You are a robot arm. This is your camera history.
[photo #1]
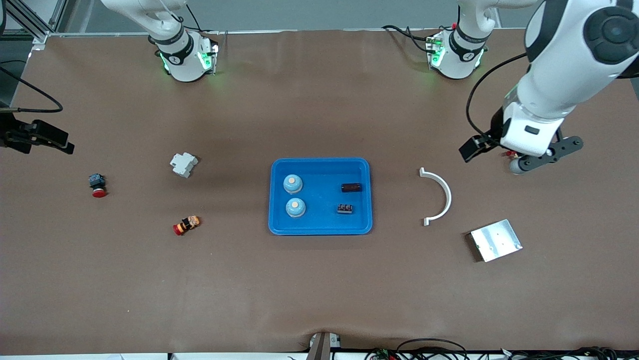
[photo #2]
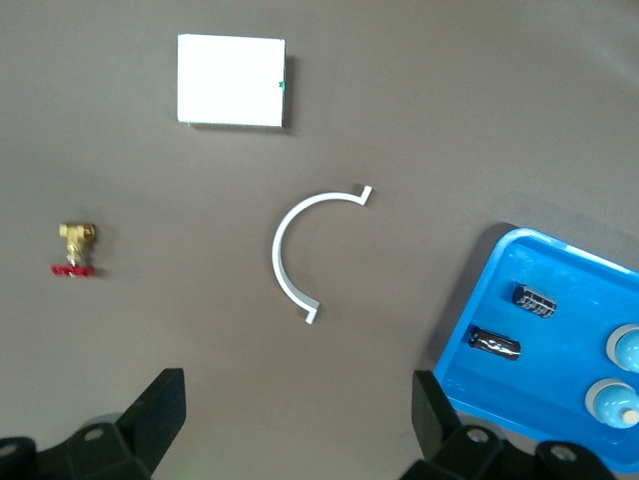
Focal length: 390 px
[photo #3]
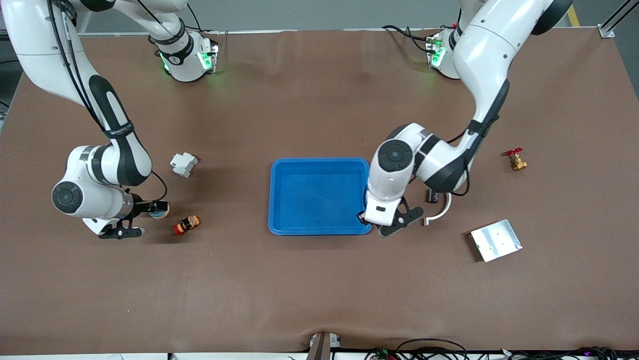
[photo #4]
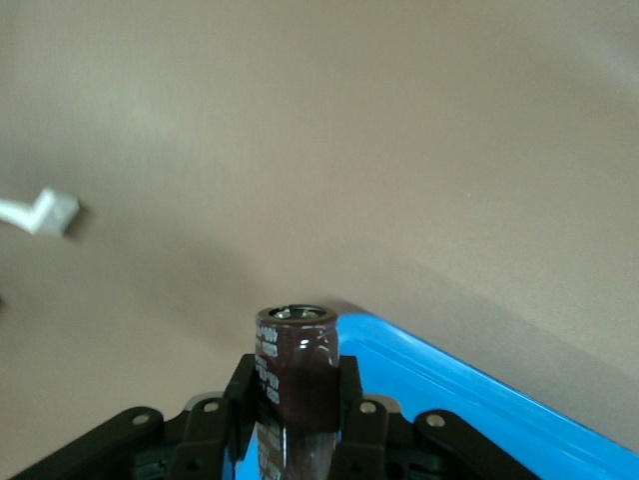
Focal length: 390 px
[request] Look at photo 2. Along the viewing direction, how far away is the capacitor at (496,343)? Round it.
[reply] Around 52 centimeters.
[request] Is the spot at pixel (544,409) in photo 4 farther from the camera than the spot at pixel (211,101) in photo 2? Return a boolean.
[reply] False
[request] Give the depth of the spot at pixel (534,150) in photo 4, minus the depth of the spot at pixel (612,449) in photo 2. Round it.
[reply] -28 centimeters.
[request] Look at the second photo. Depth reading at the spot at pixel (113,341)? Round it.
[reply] Around 57 centimeters.
